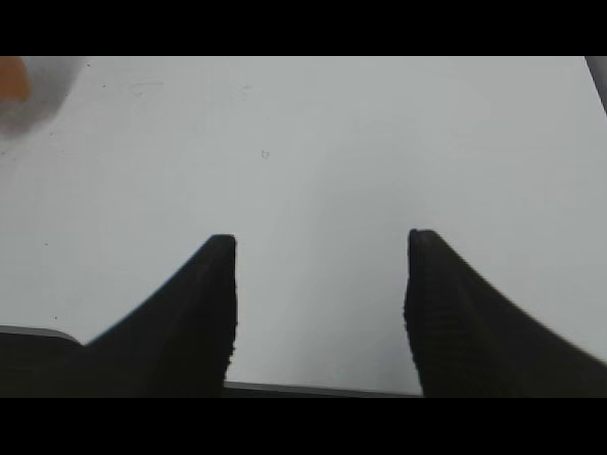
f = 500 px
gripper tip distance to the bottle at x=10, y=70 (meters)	0.388
